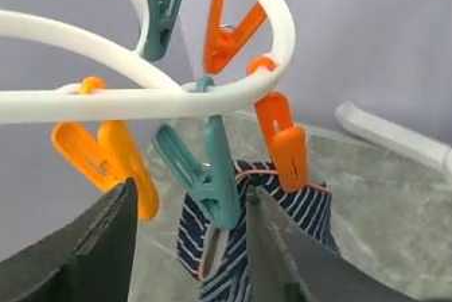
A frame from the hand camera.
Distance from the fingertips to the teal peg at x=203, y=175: 9.1 centimetres.
